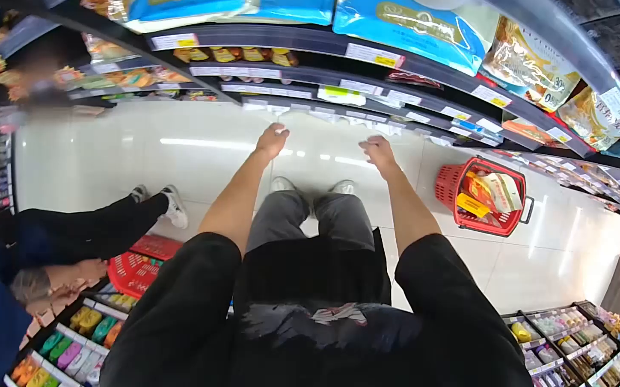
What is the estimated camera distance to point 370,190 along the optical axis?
1310 mm

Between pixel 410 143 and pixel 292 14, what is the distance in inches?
42.90

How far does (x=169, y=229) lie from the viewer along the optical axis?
1.296 meters

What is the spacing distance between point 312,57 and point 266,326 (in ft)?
1.906

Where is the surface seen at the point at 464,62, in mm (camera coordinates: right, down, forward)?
(257, -223, 343)

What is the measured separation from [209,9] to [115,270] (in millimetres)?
1335

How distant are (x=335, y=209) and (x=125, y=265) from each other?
45.55 inches

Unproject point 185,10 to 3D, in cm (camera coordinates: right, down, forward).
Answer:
(-19.0, -29.3, 30.4)

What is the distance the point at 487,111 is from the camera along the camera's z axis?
0.619 metres

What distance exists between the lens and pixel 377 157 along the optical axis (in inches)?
23.48

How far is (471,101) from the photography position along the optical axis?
2.007ft

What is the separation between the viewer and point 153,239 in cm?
133.2

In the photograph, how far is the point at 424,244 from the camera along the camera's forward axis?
1.225 ft

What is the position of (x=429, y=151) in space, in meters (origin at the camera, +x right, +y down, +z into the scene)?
(0.634, -0.232, 1.284)

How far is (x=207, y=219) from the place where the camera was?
0.380 meters

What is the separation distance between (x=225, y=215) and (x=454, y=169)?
110.3cm

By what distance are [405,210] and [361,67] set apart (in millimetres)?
368

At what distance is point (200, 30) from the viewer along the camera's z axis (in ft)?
1.220
